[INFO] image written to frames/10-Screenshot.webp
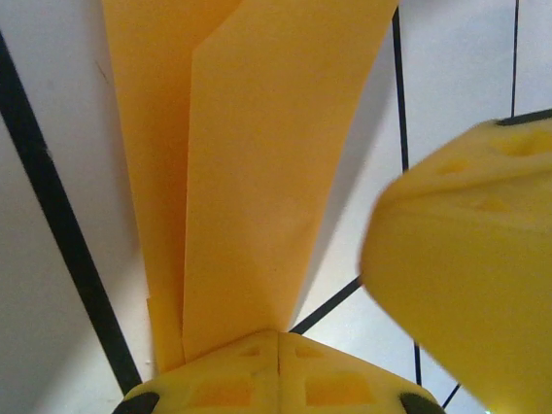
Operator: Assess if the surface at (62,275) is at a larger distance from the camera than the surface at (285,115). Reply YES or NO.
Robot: NO.
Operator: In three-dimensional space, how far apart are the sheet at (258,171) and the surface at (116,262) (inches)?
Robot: The segment joining the sheet at (258,171) and the surface at (116,262) has a length of 1.3 inches.
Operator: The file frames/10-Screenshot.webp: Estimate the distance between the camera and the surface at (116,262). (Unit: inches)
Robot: From the lens, the surface at (116,262) is about 2.6 inches away.
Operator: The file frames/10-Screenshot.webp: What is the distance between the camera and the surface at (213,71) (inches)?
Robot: The camera sees the surface at (213,71) at a depth of 2.7 inches.
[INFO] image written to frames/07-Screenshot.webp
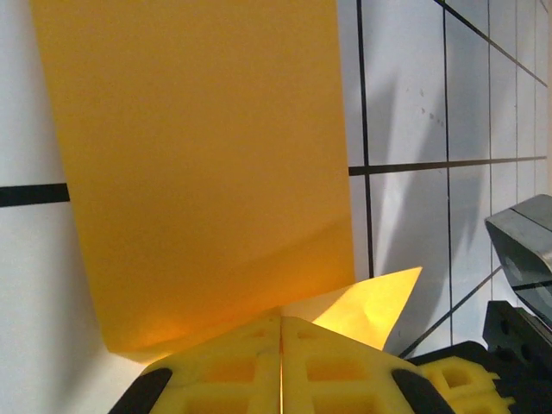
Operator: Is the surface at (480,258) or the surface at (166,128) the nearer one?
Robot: When the surface at (480,258) and the surface at (166,128) are compared by distance to the camera, the closer is the surface at (166,128).
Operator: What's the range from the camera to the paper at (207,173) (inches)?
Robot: The estimated depth of the paper at (207,173) from the camera is 3.7 inches.
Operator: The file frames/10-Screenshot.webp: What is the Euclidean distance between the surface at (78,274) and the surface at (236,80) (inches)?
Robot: Measured in 3D, the distance from the surface at (78,274) to the surface at (236,80) is 1.7 inches.
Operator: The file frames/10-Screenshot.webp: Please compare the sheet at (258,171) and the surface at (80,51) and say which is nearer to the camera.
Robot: Between the sheet at (258,171) and the surface at (80,51), the one more in the foreground is the surface at (80,51).
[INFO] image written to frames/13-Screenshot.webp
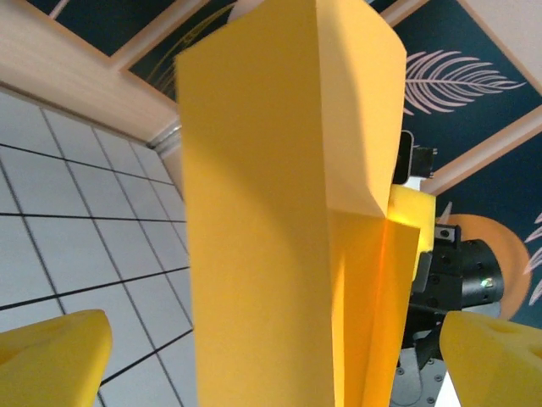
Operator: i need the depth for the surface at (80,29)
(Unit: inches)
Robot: The depth of the surface at (80,29) is 18.8 inches.
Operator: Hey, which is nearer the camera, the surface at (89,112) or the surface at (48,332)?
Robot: Of the surface at (89,112) and the surface at (48,332), the one in front from the camera's view is the surface at (48,332).
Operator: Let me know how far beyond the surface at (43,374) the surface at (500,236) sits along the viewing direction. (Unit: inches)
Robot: Taking the surface at (43,374) as the reference, the surface at (500,236) is farther away by 22.7 inches.
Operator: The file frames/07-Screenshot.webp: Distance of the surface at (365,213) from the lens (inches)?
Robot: The photo places the surface at (365,213) at a depth of 6.1 inches.
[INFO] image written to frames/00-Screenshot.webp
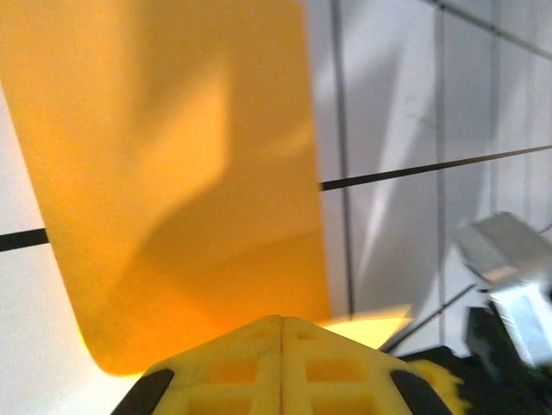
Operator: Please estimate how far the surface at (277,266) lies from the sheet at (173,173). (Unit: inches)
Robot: The distance separating the surface at (277,266) and the sheet at (173,173) is roughly 2.2 inches.
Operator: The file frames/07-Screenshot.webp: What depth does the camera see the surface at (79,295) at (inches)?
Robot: The distance between the lens and the surface at (79,295) is 2.9 inches.
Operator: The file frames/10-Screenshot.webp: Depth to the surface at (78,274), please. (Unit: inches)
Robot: The photo places the surface at (78,274) at a depth of 2.4 inches.
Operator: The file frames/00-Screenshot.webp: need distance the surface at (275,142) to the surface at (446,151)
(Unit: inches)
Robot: The straight-line distance between the surface at (275,142) and the surface at (446,151) is 5.9 inches.
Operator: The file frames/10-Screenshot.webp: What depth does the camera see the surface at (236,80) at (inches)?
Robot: Seen from the camera, the surface at (236,80) lies at a depth of 2.8 inches.
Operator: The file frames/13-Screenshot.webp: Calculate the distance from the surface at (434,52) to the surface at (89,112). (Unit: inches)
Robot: The distance separating the surface at (434,52) and the surface at (89,112) is roughly 27.1 inches.
